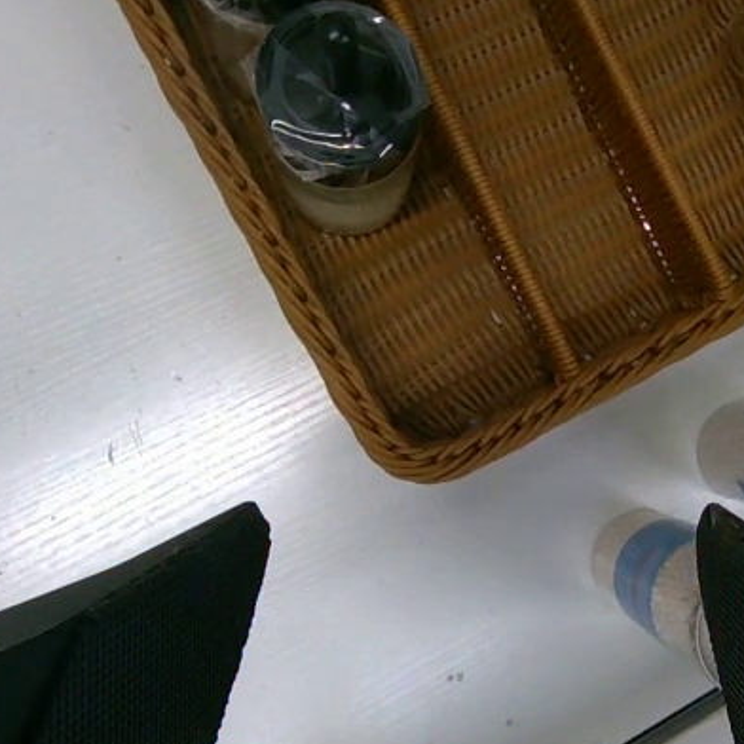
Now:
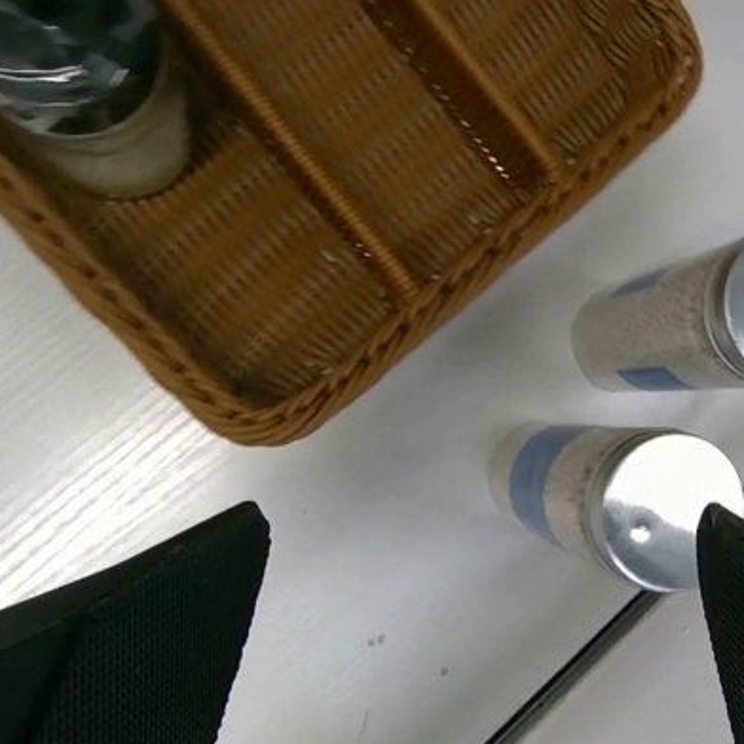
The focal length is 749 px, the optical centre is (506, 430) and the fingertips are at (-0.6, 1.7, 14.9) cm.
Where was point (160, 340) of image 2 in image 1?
[346, 368]
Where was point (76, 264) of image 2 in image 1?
[294, 288]
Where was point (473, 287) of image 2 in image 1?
[628, 379]
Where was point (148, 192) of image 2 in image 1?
[358, 232]
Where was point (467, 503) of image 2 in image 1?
[570, 575]
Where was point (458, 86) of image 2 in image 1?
[650, 193]
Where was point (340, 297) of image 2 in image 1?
[500, 357]
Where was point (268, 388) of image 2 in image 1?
[418, 425]
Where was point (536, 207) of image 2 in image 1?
[700, 318]
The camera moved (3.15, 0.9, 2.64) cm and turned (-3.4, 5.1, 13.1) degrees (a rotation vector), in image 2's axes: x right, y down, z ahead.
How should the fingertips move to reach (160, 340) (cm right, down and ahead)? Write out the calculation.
In image 1: (346, 368)
Lens distortion: small
Corrected for the turn = (346, 368) rotated by (3.4, -5.1, -13.1) degrees = (259, 368)
Parallax in x = 259 - 160 = 99 px
Pixels from centre = 259 - 506 = -247 px
Depth = (focal length × move right - pixels from centre × move ahead) / parallax = (749 × 3.15 - (-247) × 2.64) / 99 = (2359.35 - (-652.08)) / 99 = 3011.43 / 99 = 30.4 cm
Right of the camera ≈ -14.2 cm
Down from the camera ≈ -3.7 cm
Offset = (right, down, depth) - fingertips = (-14.2, -3.7, 30.4) - (-0.6, 1.7, 14.9) = (-13.6, -5.4, 15.5) cm
Would closing now pinch that exact spot? no
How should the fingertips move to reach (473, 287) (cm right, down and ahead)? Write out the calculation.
In image 1: (628, 379)
Lens distortion: small
Corrected for the turn = (628, 379) rotated by (3.4, -5.1, -13.1) degrees = (542, 316)
Parallax in x = 542 - 473 = 69 px
Pixels from centre = 542 - 506 = 36 px
Depth = (focal length × move right - pixels from centre × move ahead) / parallax = (749 × 3.15 - 36 × 2.64) / 69 = (2359.35 - 95.04) / 69 = 2264.31 / 69 = 32.8 cm
Right of the camera = (x - centre x) × depth / focal length = (473 - 506) × 32.8 / 749 = -1.4 cm
Down from the camera = (y - centre y) × depth / focal length = (287 - 430) × 32.8 / 749 = -6.3 cm
Offset = (right, down, depth) - fingertips = (-1.4, -6.3, 32.8) - (-0.6, 1.7, 14.9) = (-0.8, -8.0, 17.9) cm
Would closing now pinch that exact spot? no
